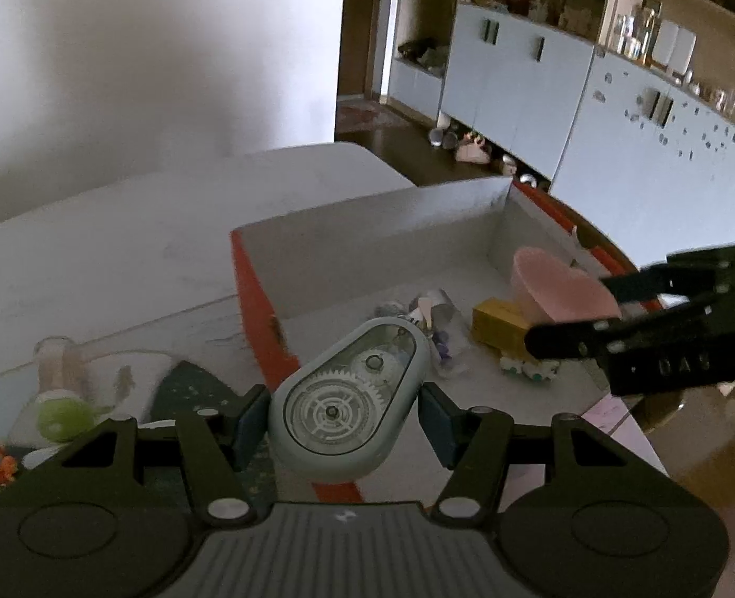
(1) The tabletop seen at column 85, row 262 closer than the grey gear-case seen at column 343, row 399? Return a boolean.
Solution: false
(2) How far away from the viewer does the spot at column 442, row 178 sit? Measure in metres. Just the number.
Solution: 2.085
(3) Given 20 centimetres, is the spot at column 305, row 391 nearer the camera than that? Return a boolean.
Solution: true
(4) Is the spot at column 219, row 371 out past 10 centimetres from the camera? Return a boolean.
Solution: true
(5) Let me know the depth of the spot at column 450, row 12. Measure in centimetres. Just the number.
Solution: 219.7
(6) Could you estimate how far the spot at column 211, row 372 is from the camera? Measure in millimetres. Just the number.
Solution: 297
